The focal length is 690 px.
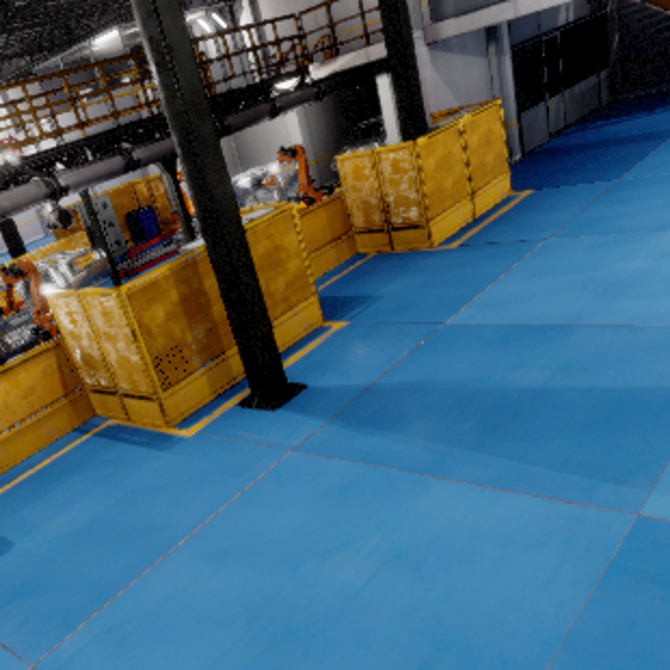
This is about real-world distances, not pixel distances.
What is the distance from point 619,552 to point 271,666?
3.01 metres

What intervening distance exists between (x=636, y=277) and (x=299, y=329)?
17.5 feet

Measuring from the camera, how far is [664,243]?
41.4 feet

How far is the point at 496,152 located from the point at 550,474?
12.4 meters

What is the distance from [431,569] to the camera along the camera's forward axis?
239 inches

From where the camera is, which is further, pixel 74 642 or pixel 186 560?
pixel 186 560

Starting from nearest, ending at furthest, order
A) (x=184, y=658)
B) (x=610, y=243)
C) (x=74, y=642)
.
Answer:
(x=184, y=658) → (x=74, y=642) → (x=610, y=243)

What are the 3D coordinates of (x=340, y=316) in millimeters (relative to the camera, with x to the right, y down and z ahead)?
(26, -261, 13133)

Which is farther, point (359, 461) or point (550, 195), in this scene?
point (550, 195)

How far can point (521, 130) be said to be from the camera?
74.6 feet

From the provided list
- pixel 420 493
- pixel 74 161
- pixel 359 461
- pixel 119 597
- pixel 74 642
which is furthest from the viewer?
pixel 74 161

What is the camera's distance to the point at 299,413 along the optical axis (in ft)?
31.7

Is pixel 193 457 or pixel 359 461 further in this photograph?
pixel 193 457

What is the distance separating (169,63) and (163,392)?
15.0 feet

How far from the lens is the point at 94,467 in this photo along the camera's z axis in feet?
31.2

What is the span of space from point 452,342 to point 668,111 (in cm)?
1637

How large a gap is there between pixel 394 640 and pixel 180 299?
6.48 m

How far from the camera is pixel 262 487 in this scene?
8.00 metres

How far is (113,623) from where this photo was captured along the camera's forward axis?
20.3ft

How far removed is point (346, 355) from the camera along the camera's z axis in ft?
37.0

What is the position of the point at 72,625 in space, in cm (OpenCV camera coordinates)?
(-261, 289, 627)

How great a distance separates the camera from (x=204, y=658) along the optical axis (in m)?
5.54

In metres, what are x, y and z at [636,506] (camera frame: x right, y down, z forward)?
(2.62, 1.56, 6.36)
